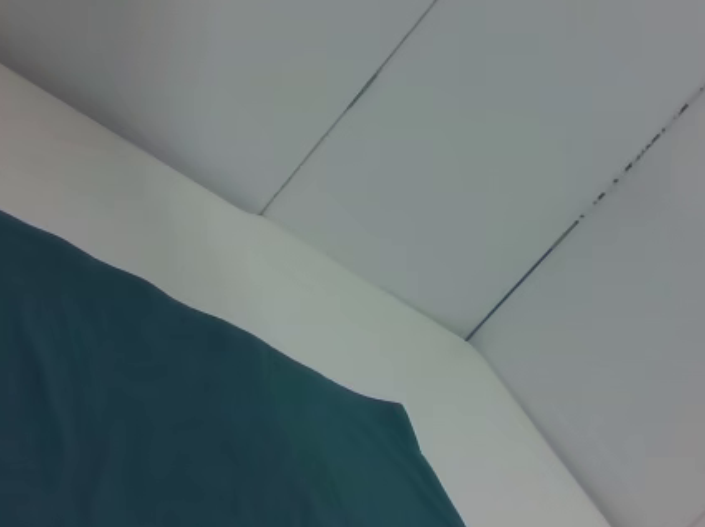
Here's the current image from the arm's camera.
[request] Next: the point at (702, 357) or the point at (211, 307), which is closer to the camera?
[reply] the point at (211, 307)
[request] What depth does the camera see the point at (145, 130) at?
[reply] around 96.6 cm
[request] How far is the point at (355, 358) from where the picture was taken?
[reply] around 91.9 cm
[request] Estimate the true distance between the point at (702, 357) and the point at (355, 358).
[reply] around 41.1 cm
